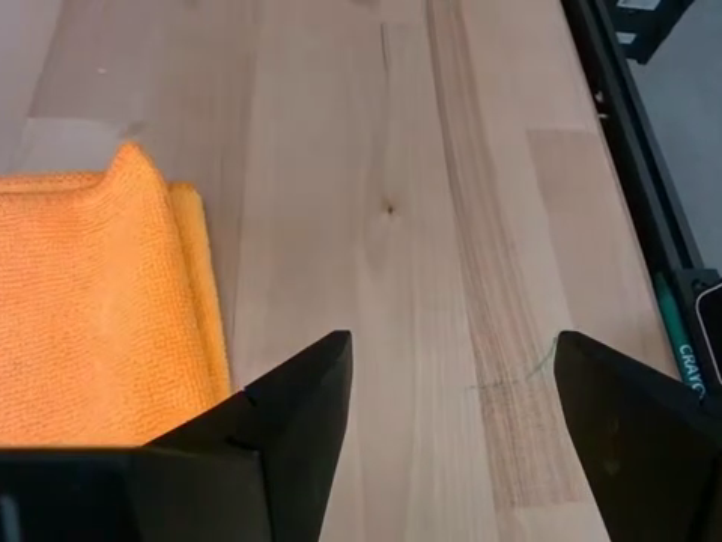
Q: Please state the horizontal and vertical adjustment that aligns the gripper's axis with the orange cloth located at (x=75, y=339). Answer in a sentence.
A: Shift 0.132m left and 0.027m down.
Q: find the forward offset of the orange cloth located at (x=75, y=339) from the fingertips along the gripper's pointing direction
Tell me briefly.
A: Still 0.061m.
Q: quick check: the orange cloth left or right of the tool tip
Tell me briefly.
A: Left, I think.
